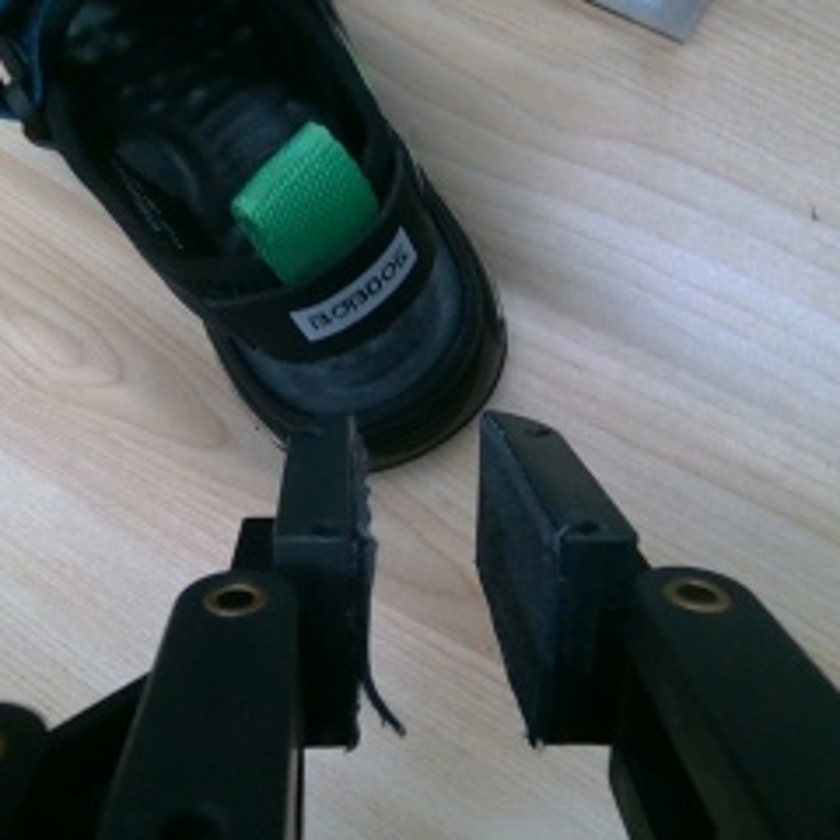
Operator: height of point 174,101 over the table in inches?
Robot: 0.8 inches.
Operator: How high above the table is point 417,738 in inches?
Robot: 0.0 inches.
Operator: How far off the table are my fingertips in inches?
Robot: 3.7 inches.
